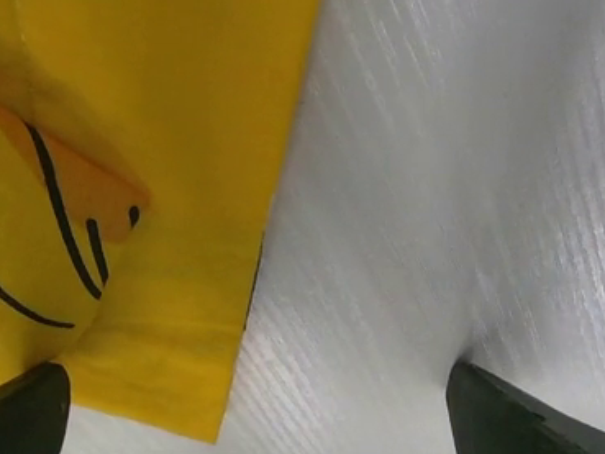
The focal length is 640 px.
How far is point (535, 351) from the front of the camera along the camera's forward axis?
139 mm

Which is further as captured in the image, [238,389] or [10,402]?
[238,389]

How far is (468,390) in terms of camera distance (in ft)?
0.447

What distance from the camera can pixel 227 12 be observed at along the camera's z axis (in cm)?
9.8

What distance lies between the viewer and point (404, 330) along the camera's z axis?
138mm

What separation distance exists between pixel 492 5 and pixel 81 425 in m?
0.147

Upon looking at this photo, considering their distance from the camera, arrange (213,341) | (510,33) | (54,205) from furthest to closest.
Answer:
(213,341), (54,205), (510,33)

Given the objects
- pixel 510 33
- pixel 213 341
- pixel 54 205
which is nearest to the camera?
pixel 510 33

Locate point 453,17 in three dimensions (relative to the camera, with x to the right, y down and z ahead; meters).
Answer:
(0.021, -0.030, 0.096)

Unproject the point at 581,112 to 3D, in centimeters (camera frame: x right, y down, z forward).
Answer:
(4.3, -1.8, 10.4)

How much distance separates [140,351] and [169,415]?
0.026 meters

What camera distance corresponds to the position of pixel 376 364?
0.146 metres

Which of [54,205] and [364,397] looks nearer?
[54,205]

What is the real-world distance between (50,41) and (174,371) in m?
0.081

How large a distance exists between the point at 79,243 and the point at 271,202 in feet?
0.126

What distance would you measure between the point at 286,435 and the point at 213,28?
0.110m

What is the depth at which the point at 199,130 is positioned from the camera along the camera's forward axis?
111mm

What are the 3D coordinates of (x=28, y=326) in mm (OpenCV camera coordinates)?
(-58, 21, 131)

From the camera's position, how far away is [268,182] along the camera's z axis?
117 mm

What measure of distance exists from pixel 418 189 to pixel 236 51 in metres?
0.039

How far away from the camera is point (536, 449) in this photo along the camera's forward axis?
101 mm

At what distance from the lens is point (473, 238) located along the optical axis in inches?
4.75

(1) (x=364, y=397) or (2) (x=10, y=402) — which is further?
(1) (x=364, y=397)
